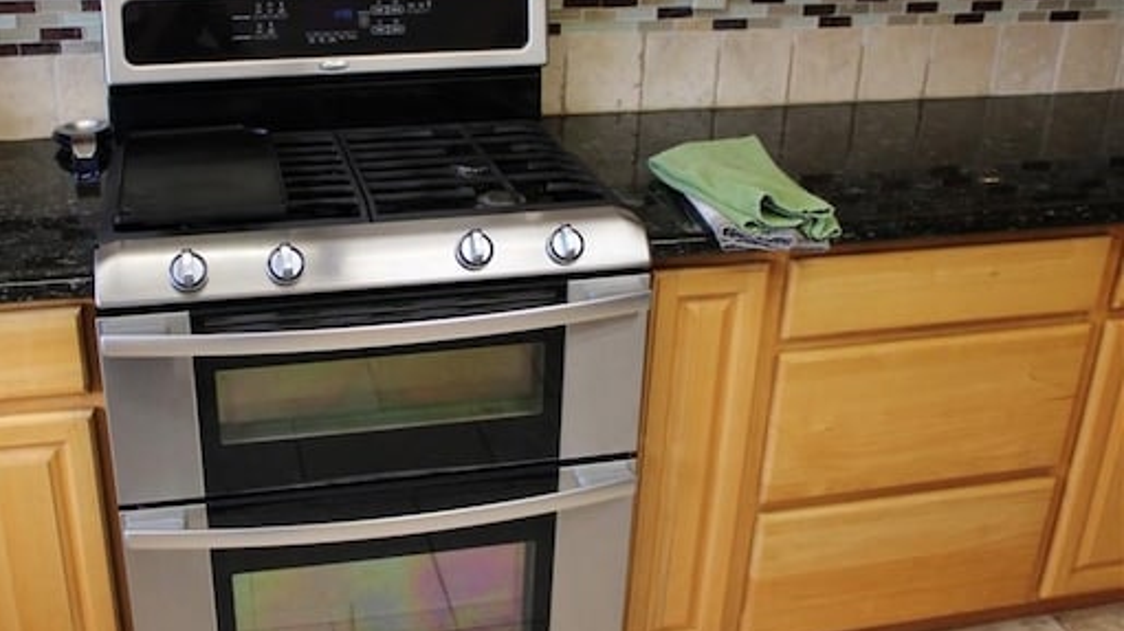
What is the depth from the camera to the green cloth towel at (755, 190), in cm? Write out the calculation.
Edges: (680, 143), (836, 239)
Real size parallel to the image plane ≈ 25.8 cm
Apparent size = √((836 − 680)² + (239 − 143)²) = 183 px
Focal length ≈ 1170 px
Depth = focal length × real size / apparent size = 1170 × 25.8 / 183 = 165.0 cm
